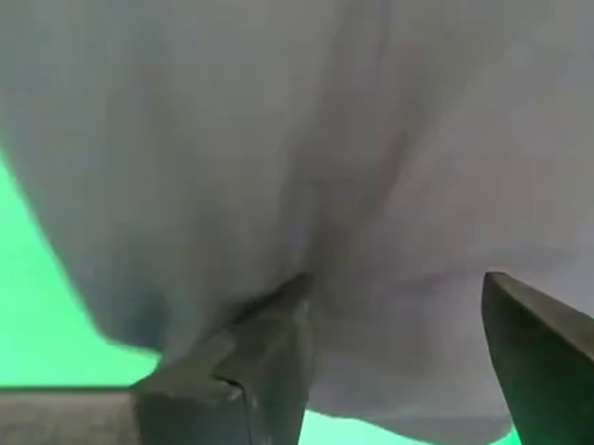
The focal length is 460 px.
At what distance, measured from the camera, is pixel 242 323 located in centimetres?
8.0

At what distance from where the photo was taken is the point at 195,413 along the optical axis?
4.7 centimetres

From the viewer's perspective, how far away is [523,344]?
8.1 centimetres

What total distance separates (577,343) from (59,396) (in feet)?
0.22

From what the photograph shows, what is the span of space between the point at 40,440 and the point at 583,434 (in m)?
0.07

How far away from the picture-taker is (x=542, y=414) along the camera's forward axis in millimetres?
75

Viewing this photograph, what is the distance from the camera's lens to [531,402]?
7.9 centimetres

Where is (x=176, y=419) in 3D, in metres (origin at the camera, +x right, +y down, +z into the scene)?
(-0.011, 0.018, 0.042)

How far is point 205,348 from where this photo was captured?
7.1cm

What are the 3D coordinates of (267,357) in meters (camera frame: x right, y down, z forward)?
(-0.004, 0.020, 0.070)

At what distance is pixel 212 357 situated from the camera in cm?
6.8

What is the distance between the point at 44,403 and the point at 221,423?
0.070 ft

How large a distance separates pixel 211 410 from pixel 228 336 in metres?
0.03

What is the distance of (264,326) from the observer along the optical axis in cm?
7.9

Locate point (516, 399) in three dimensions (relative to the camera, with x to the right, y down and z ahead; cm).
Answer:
(4.3, 3.5, 8.4)

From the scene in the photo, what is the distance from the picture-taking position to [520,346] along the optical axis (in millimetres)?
82
